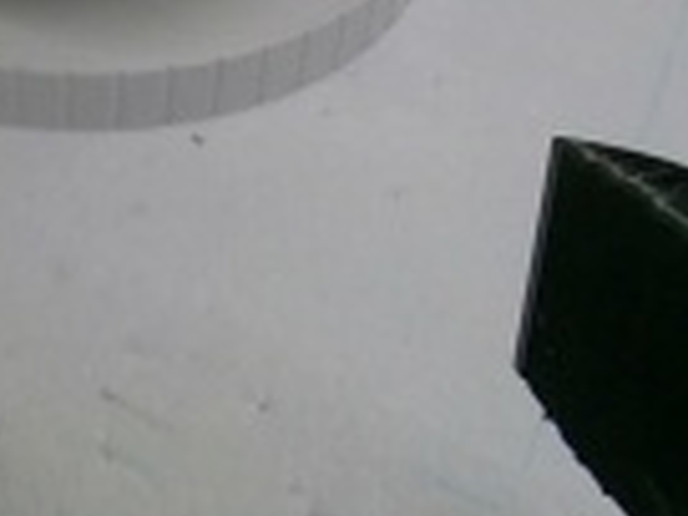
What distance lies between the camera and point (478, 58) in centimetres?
25.4

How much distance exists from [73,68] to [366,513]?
0.10 metres

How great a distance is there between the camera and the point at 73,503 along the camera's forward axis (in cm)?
16.4

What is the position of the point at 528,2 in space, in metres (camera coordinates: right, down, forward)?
(0.040, -0.058, 0.271)

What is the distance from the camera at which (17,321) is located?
0.604 feet

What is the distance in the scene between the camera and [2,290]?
18.8cm

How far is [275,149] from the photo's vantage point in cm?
22.3

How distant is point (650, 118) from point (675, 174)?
0.476 feet

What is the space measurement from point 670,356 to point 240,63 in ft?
0.46

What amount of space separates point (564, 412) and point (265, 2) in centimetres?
14.1

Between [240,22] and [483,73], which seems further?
[483,73]

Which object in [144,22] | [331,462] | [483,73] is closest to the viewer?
[331,462]

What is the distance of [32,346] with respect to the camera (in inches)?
7.13

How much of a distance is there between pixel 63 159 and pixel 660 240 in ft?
0.45

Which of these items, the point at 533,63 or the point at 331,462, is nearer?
the point at 331,462

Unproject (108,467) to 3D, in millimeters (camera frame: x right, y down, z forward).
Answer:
(-37, 33, 170)

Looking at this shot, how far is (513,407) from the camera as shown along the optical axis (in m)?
0.19

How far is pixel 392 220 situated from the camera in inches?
8.53

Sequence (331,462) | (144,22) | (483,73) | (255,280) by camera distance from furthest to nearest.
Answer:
(483,73) > (144,22) > (255,280) > (331,462)

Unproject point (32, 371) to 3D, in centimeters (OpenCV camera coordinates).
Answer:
(-5.2, 1.9, 17.8)

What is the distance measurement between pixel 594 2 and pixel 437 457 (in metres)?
0.13

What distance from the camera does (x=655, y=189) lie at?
0.342 feet
